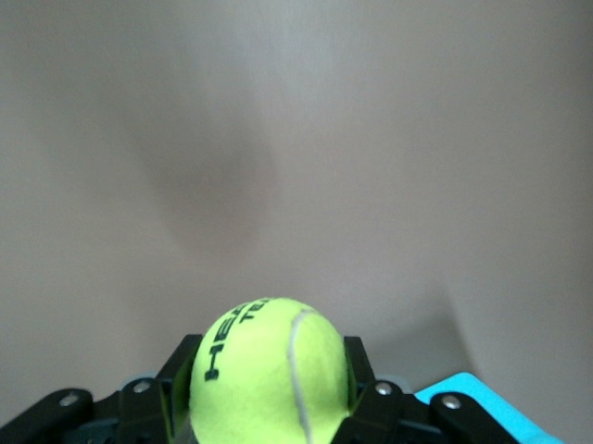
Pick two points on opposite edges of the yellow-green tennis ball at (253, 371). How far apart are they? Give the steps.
True size: about 5.6 cm
Edges: (193, 371), (346, 371)
Apparent size = 346 - 193 = 153 px
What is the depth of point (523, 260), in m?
0.27
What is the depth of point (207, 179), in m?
0.24
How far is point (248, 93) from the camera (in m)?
0.24
